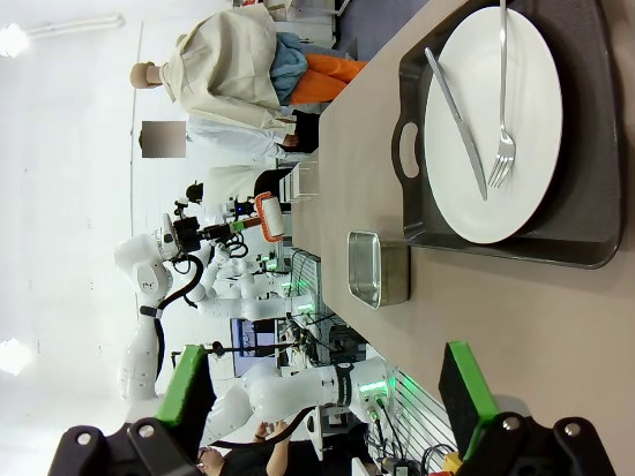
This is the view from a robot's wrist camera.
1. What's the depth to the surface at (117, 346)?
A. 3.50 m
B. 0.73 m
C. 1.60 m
A
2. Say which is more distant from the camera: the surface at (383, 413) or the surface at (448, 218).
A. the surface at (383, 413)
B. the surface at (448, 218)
A
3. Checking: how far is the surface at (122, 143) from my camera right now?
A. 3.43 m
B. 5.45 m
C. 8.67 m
A
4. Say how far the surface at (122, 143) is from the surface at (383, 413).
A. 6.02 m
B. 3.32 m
B
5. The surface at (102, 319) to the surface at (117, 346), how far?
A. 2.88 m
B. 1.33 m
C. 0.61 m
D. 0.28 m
D
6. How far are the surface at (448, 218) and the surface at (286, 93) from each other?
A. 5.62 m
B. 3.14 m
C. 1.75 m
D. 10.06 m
C
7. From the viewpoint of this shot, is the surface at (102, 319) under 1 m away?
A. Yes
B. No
B
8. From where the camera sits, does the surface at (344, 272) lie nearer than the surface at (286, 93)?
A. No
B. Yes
B
